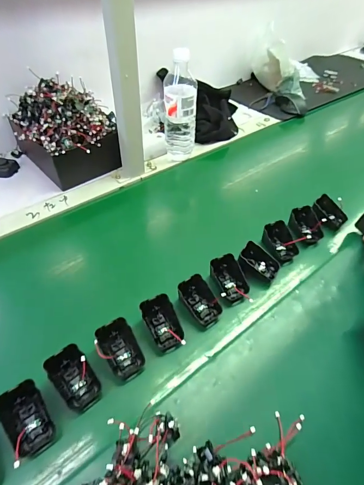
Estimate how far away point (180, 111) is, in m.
0.638
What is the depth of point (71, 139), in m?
0.606
